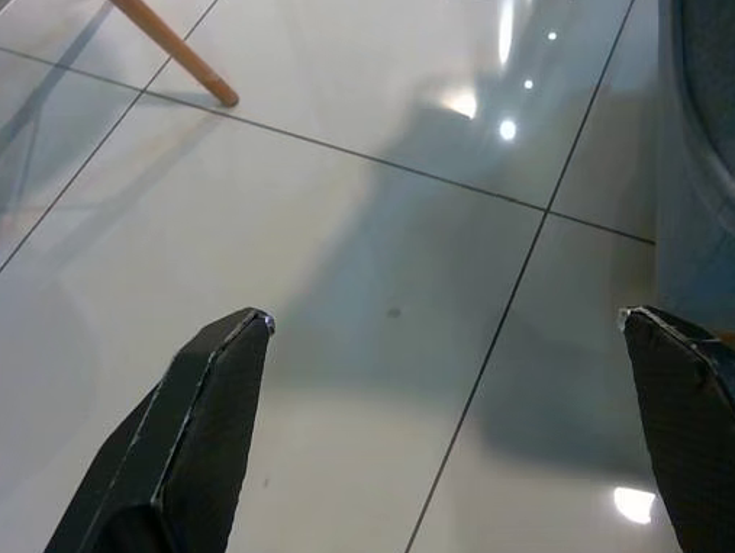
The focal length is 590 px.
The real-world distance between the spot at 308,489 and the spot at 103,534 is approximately 56.7 cm.
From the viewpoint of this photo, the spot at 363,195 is 75.0 cm away.
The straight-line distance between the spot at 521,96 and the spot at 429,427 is 43.9 cm.
